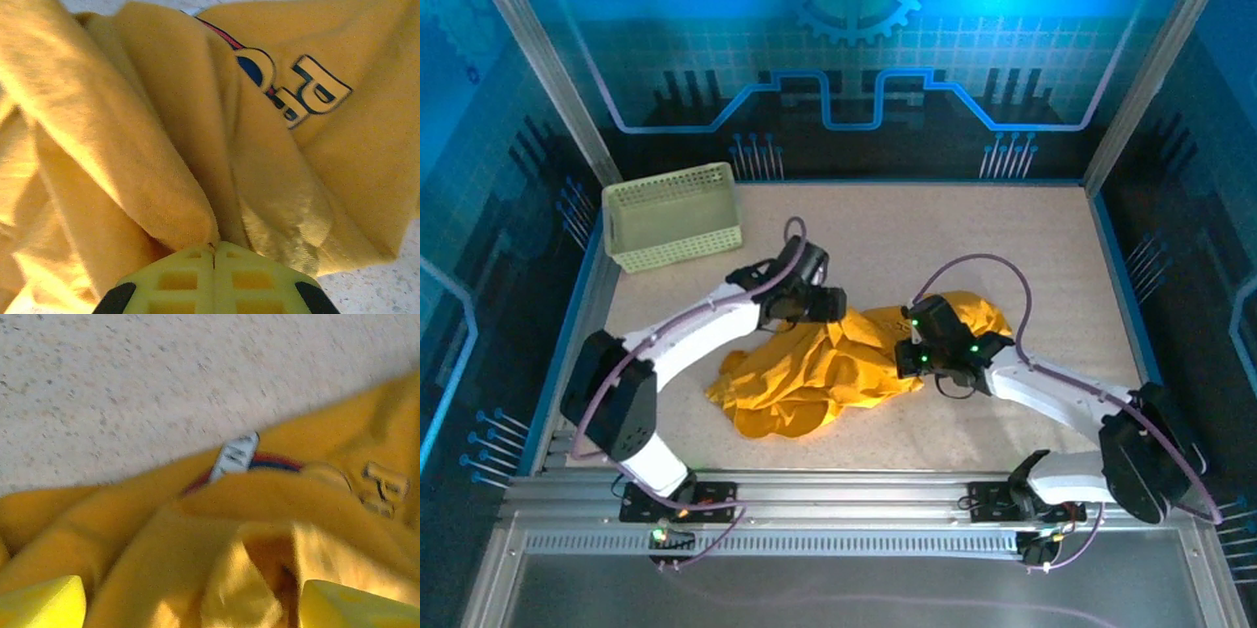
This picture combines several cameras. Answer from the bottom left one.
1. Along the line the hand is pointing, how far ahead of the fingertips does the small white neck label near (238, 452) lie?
12.2 cm.
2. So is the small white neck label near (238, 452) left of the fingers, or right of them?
Right.
